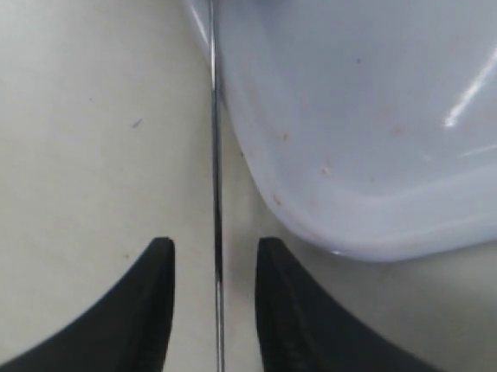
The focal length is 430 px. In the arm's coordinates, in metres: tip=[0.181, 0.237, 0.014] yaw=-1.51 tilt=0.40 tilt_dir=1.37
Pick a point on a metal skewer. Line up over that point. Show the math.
Metal skewer: pixel (216, 138)
Going straight down, the gripper lands at: (240, 238)
Error right in the image ≈ -0.010 m
Error up in the image ≈ 0.032 m
Image right, in the arm's axes = (cos(yaw), sin(yaw)) = (cos(-1.51), sin(-1.51)) = (0.061, -0.998)
Image up, in the arm's axes = (-sin(yaw), cos(yaw)) = (0.998, 0.061)
Move = error right × image right + error up × image up = -0.010 × (0.061, -0.998) + 0.032 × (0.998, 0.061) = (0.031, 0.012) m
Target = tip + move = (0.181, 0.237) + (0.031, 0.012) = (0.212, 0.249) m
Distance to move = √(0.031² + 0.012²) = 0.033 m
Lined up before moving (within 0.02 m)? 0.033 ≥ 0.02, so no
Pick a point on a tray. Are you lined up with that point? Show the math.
Tray: pixel (358, 94)
Going straight down, the gripper lands at: (240, 238)
Error right in the image ≈ 0.031 m
Error up in the image ≈ 0.048 m
Image right, in the arm's axes = (cos(yaw), sin(yaw)) = (cos(-1.51), sin(-1.51)) = (0.061, -0.998)
Image up, in the arm's axes = (-sin(yaw), cos(yaw)) = (0.998, 0.061)
Move = error right × image right + error up × image up = 0.031 × (0.061, -0.998) + 0.048 × (0.998, 0.061) = (0.050, -0.028) m
Target = tip + move = (0.181, 0.237) + (0.050, -0.028) = (0.231, 0.209) m
Distance to move = √(0.050² + (-0.028)²) = 0.057 m
Lined up (within 0.02 m)? 0.057 ≥ 0.02, so no
